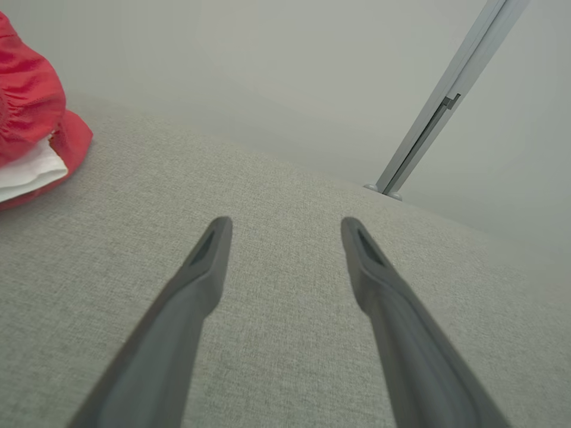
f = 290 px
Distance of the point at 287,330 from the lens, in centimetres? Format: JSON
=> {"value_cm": 20.3}
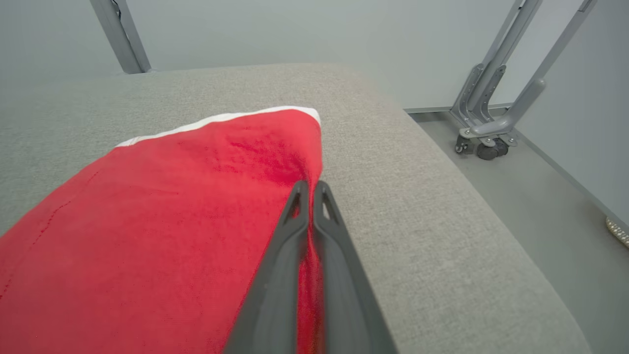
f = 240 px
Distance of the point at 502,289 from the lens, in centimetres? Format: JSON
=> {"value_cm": 14.4}
